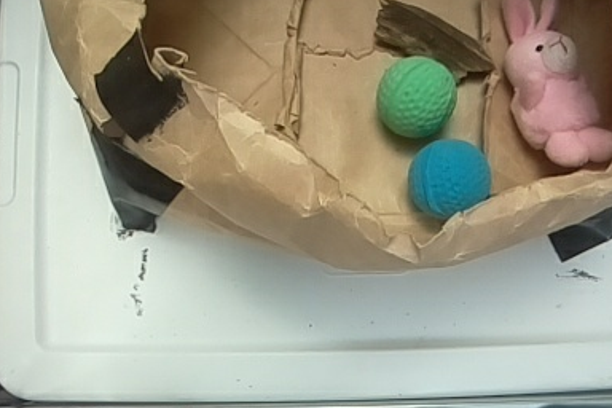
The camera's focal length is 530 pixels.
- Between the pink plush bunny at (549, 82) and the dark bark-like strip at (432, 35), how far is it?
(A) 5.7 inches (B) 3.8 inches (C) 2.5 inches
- C
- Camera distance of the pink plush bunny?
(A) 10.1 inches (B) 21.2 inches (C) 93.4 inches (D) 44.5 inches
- A
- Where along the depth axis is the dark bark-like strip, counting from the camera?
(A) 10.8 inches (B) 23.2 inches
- A
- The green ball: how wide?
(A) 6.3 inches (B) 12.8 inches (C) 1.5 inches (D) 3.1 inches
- C
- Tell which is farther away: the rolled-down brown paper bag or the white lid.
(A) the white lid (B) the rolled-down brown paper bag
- A
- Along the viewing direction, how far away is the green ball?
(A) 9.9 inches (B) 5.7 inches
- A
